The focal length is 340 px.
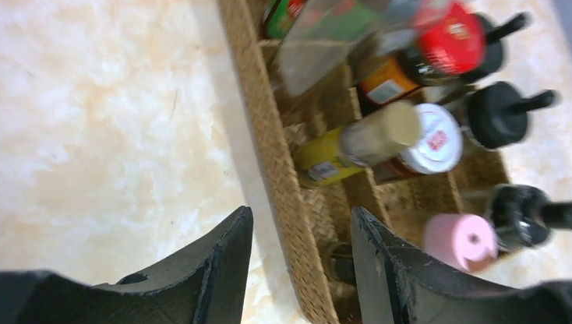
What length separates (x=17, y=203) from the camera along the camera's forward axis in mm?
255

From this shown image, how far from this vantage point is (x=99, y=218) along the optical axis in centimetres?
27.1

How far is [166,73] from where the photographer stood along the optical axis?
12.33 inches

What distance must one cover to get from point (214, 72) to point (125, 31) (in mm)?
84

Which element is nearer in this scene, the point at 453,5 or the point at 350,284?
the point at 453,5

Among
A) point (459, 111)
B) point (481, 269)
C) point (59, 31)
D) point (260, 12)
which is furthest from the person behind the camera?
point (260, 12)

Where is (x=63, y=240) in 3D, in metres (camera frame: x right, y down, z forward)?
(-0.169, 0.060, 0.259)

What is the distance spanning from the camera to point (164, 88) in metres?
0.310

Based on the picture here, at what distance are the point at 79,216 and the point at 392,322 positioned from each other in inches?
10.38

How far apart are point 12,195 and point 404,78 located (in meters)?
0.323

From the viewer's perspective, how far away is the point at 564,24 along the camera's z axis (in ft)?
1.949

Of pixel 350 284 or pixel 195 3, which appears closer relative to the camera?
pixel 350 284

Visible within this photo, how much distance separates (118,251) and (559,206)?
36.4cm

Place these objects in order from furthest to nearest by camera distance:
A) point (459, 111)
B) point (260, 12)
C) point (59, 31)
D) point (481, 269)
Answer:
point (260, 12) → point (459, 111) → point (59, 31) → point (481, 269)

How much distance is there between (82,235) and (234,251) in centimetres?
21.3

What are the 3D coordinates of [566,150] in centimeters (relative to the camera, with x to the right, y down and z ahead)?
(44.7, -1.8, 51.2)

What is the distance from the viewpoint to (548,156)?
49.3 cm

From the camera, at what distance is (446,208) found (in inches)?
13.36

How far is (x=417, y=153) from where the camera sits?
274 millimetres

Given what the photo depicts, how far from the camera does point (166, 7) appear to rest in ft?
1.069

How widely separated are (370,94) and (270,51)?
110mm

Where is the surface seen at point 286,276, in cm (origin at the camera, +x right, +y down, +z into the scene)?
(0.1, 10.8, 31.4)

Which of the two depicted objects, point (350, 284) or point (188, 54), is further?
point (188, 54)
